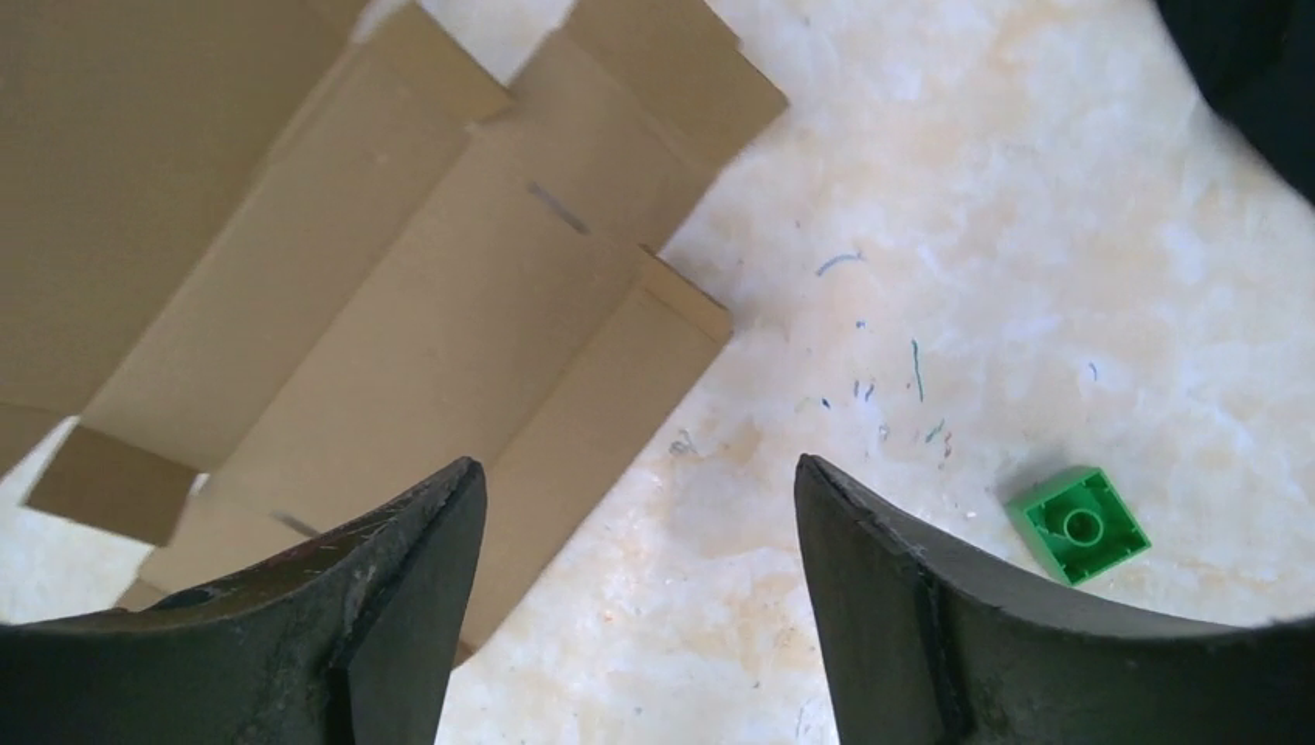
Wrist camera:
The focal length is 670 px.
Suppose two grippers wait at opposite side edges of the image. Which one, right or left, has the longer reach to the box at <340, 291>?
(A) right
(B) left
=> (A)
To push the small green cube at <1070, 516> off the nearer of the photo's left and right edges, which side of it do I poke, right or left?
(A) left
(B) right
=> (A)
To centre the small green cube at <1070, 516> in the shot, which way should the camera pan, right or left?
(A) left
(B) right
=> (B)
